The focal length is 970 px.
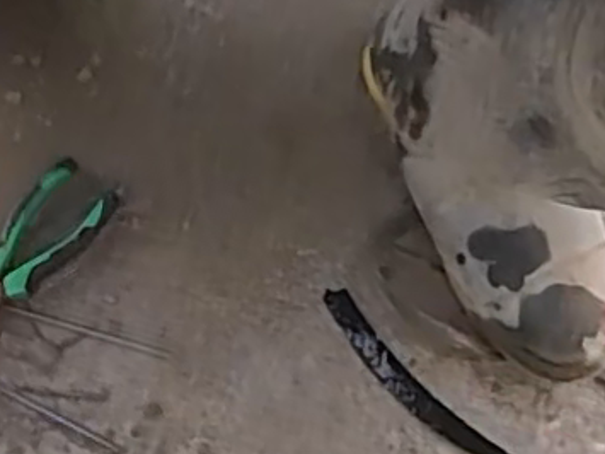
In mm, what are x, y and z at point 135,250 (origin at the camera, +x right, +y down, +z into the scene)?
(-126, 17, 727)

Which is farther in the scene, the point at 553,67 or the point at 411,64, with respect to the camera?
the point at 411,64

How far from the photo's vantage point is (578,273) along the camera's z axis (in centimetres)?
69.1

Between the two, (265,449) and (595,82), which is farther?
(265,449)

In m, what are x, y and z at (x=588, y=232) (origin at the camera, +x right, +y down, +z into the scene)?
(0.197, 0.004, 0.703)

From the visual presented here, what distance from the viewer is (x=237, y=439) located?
0.698 meters

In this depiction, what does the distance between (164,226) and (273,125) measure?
0.389ft

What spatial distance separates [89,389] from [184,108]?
8.97 inches

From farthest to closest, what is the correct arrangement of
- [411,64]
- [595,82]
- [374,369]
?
[374,369] > [411,64] > [595,82]

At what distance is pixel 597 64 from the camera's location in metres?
0.491

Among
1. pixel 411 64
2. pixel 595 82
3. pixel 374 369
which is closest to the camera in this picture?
pixel 595 82

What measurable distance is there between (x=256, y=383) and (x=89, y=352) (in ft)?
0.407

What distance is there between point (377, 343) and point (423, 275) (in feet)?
0.205

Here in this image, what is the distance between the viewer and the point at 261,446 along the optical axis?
2.297ft

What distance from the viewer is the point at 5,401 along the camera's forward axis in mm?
691

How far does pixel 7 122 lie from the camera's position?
739mm

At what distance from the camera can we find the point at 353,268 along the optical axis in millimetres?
741

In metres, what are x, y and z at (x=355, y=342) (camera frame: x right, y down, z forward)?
(0.038, 0.084, 0.727)

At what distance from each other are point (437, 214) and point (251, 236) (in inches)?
5.50

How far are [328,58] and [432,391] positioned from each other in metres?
0.271

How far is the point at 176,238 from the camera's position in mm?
731

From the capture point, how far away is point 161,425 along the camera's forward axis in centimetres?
69.6

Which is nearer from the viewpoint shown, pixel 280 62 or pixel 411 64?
pixel 411 64
